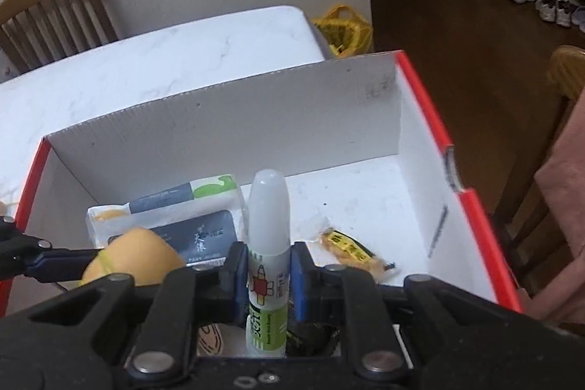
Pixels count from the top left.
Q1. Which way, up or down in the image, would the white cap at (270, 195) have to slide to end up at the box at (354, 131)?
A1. Up.

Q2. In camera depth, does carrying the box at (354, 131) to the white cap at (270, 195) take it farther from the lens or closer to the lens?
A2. Closer.

